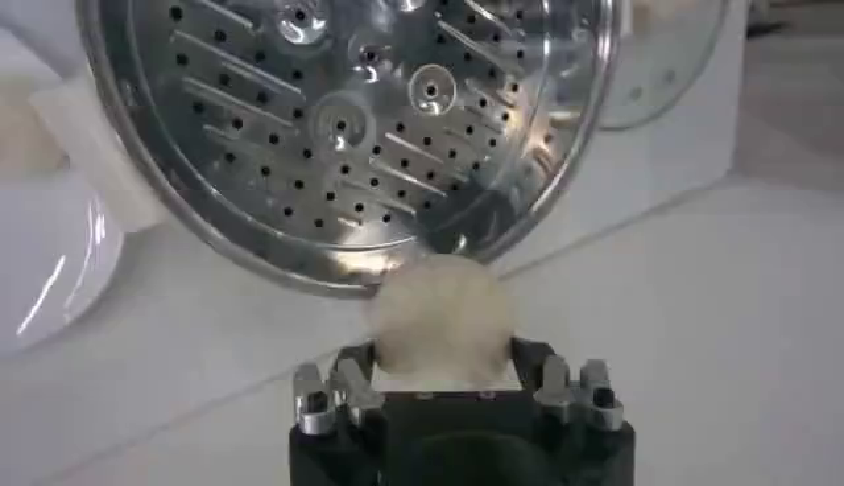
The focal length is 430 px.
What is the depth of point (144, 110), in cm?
24.7
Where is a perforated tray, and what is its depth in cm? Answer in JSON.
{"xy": [355, 114], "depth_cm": 30.8}
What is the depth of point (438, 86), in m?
0.32
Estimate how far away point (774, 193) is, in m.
0.63
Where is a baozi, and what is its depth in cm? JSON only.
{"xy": [439, 317], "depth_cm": 19.8}
